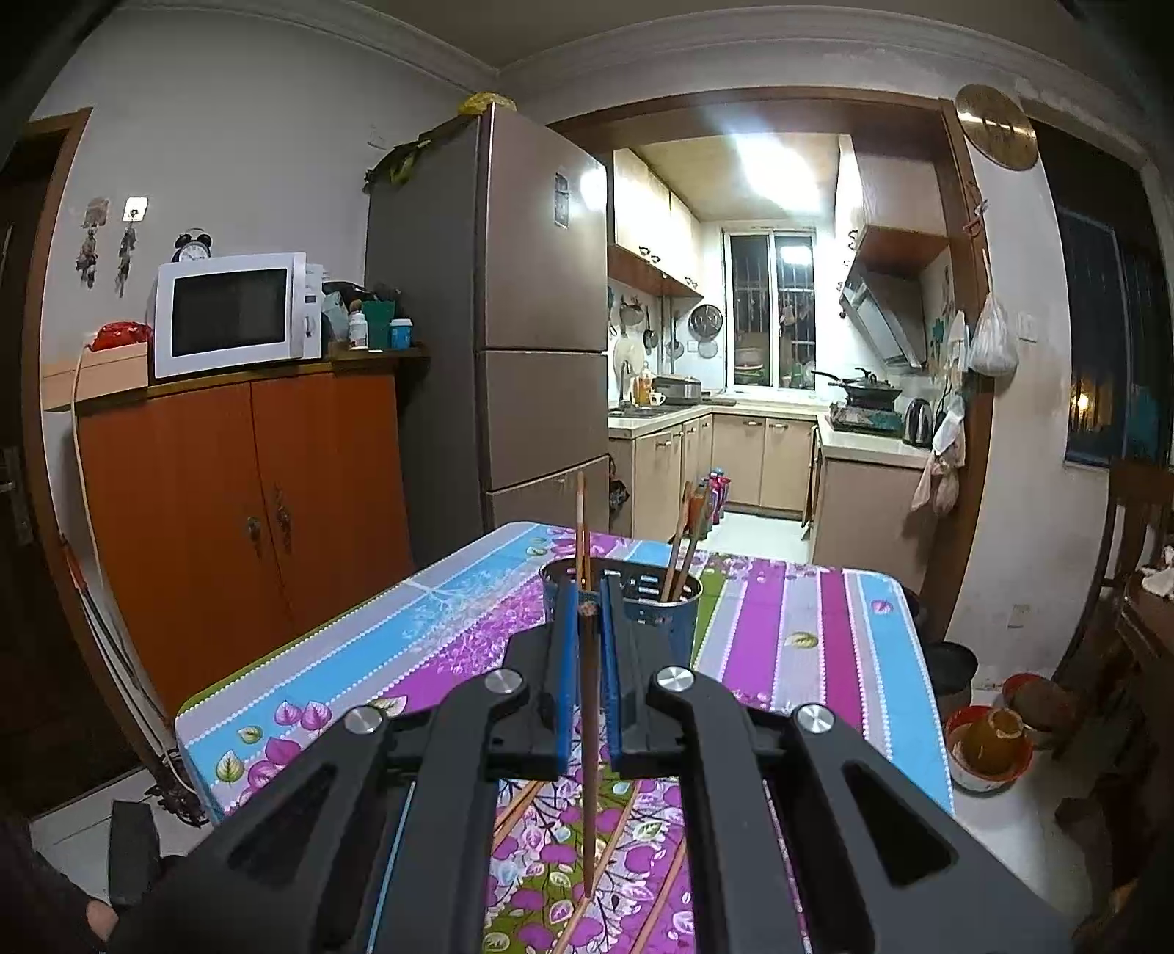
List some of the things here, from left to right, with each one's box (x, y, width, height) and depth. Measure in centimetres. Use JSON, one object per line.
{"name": "brown refrigerator", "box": [365, 105, 243, 462], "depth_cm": 95.6}
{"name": "blue plastic container", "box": [389, 318, 23, 32], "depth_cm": 101.4}
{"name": "dark utensil basket", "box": [540, 557, 161, 109], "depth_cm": 44.2}
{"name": "black wok", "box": [814, 368, 88, 43], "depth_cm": 190.5}
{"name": "range hood", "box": [840, 269, 87, 101], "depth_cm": 172.2}
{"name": "electric kettle", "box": [903, 398, 31, 50], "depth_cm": 155.8}

